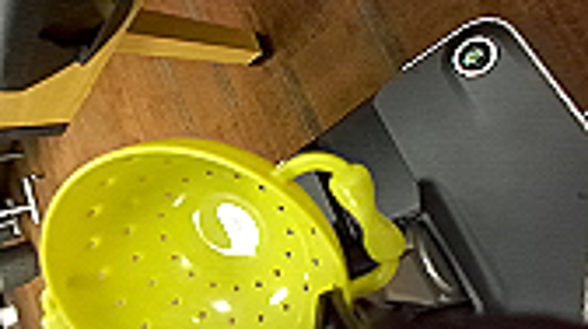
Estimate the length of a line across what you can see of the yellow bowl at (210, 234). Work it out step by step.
True span ≈ 16.0 cm
Endpoints: (43, 234), (400, 234)
Span in the image = 400 - 43 = 357 px
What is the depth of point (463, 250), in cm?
47.9
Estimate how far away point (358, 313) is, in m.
0.125
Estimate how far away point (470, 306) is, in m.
0.471
